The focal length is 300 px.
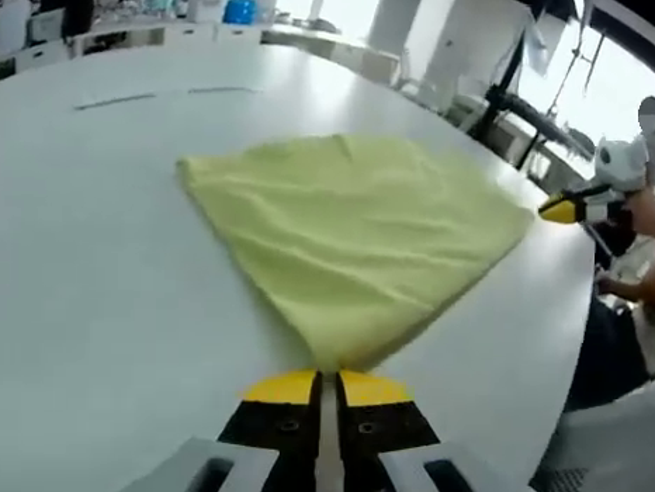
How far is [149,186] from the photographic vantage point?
0.641 ft

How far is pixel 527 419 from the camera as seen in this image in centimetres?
13.1

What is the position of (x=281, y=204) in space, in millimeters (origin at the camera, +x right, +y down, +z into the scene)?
(-32, -29, 206)

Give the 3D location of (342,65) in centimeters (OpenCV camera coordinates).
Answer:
(15.3, -183.4, 263.4)

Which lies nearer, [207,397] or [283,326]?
[207,397]

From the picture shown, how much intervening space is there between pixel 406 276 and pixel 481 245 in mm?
111

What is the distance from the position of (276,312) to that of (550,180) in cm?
217.8

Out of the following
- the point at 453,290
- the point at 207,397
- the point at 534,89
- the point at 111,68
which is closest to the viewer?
the point at 207,397

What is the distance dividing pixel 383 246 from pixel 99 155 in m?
0.263

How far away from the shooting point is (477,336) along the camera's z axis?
17.2 centimetres

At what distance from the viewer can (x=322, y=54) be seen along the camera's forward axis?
2524mm

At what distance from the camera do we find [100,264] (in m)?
0.136

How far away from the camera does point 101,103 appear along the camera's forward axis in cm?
29.0

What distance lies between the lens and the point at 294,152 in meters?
0.270

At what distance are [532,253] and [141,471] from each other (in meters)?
0.373

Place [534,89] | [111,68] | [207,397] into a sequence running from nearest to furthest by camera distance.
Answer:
[207,397]
[111,68]
[534,89]

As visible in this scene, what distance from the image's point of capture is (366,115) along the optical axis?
450 mm

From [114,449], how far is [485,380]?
0.642 feet

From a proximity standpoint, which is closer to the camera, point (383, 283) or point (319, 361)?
point (319, 361)

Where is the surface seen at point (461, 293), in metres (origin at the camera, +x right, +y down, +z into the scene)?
(0.096, 0.034, 0.197)

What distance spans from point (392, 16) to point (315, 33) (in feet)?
4.528

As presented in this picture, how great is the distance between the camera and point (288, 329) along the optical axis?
0.468ft

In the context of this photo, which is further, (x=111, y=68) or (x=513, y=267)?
(x=111, y=68)
